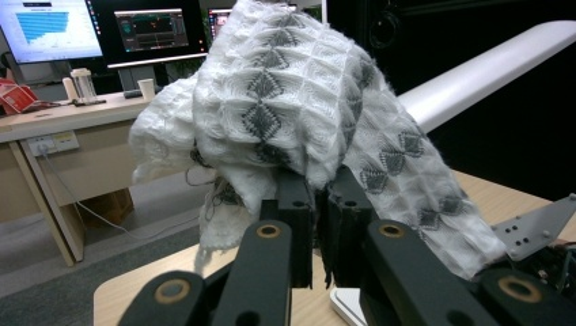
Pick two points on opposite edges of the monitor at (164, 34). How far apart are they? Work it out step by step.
Real size ≈ 59.7 cm
Opposite edges: (97, 34), (204, 34)
Size in the image = 204 - 97 = 107 px
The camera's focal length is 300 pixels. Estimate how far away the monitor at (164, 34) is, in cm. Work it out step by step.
Distance = focal length * real size / size in the image = 300 * 59.7 / 107 = 167.4 cm
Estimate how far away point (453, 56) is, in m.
1.24
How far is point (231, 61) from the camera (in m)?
0.10
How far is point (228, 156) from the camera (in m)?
0.10
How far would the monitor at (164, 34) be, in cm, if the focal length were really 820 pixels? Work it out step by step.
Distance = focal length * real size / size in the image = 820 * 59.7 / 107 = 457.5 cm
